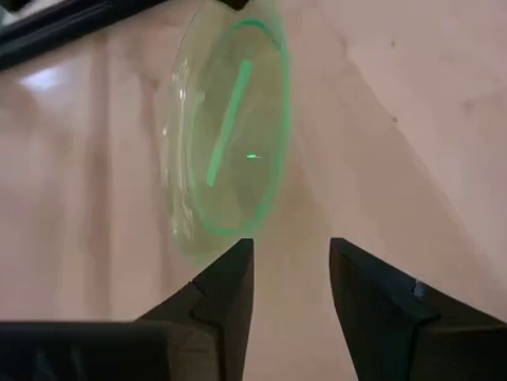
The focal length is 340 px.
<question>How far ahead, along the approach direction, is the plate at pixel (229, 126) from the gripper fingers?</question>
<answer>~198 millimeters</answer>
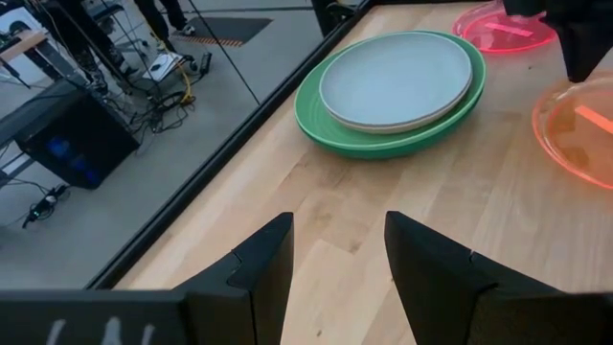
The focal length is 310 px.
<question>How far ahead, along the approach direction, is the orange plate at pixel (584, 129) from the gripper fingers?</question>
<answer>~242 millimeters</answer>
